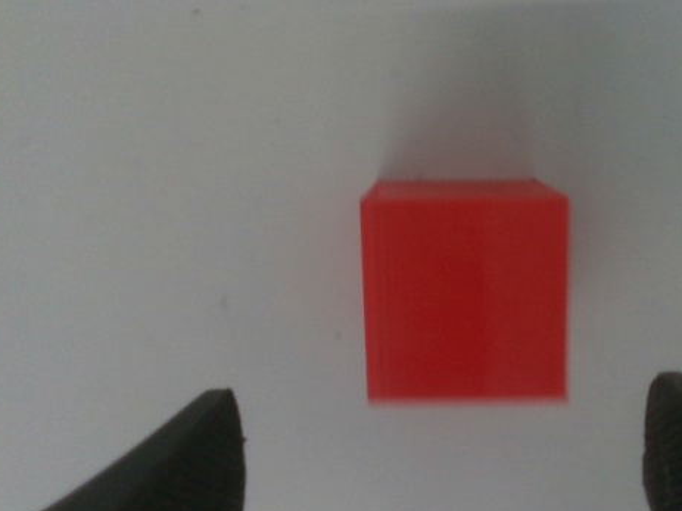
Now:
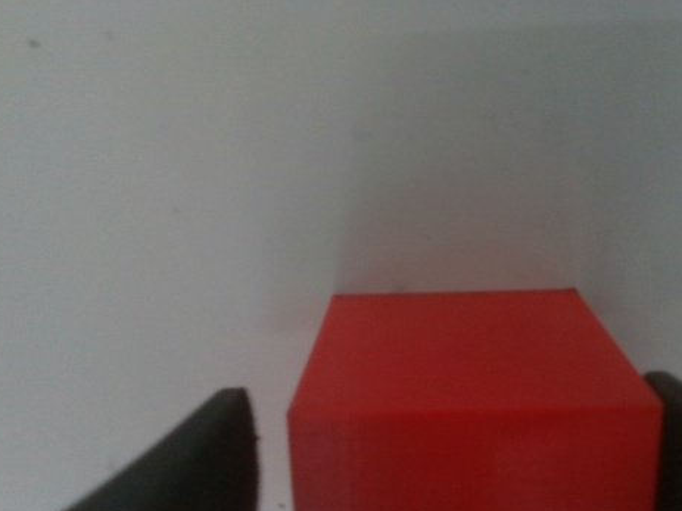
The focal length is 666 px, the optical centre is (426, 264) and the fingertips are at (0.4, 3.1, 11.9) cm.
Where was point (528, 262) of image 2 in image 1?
[503, 160]
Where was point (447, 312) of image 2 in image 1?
[450, 186]
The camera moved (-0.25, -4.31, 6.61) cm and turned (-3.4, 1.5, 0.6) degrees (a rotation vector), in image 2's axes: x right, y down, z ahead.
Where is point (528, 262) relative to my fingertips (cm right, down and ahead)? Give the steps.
Same point in image 1: (503, 160)
Lens distortion: small
With the camera's turn undone = (503, 160) rotated by (3.4, -1.5, -0.6) degrees = (485, 119)
Parallax in y = 119 - 262 = -143 px
Pixels from centre = 119 - 264 = -145 px
Depth = (focal length * move down - pixels from centre * move ahead) / parallax = (666 * (-4.31) - (-145) * 6.61) / (-143) = (-2870.46 - (-958.45)) / (-143) = -1912.01 / (-143) = 13.4 cm
Right of the camera = (x - centre x) * depth / focal length = (528 - 426) * 13.4 / 666 = 2.1 cm
Down from the camera = (y - centre y) * depth / focal length = (262 - 264) * 13.4 / 666 = 0.0 cm
Offset = (right, down, depth) - fingertips = (2.1, 0.0, 13.4) - (0.4, 3.1, 11.9) = (1.7, -3.1, 1.5) cm
Between the fingers? no
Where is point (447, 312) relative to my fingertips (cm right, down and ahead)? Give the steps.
Same point in image 1: (450, 186)
Lens distortion: small
With the camera's turn undone = (450, 186) rotated by (3.4, -1.5, -0.6) degrees = (432, 146)
Parallax in y = 146 - 312 = -166 px
Pixels from centre = 146 - 264 = -118 px
Depth = (focal length * move down - pixels from centre * move ahead) / parallax = (666 * (-4.31) - (-118) * 6.61) / (-166) = (-2870.46 - (-779.98)) / (-166) = -2090.48 / (-166) = 12.6 cm
Right of the camera = (x - centre x) * depth / focal length = (447 - 426) * 12.6 / 666 = 0.4 cm
Down from the camera = (y - centre y) * depth / focal length = (312 - 264) * 12.6 / 666 = 0.9 cm
Offset = (right, down, depth) - fingertips = (0.4, 0.9, 12.6) - (0.4, 3.1, 11.9) = (0.0, -2.2, 0.7) cm
Between the fingers? no
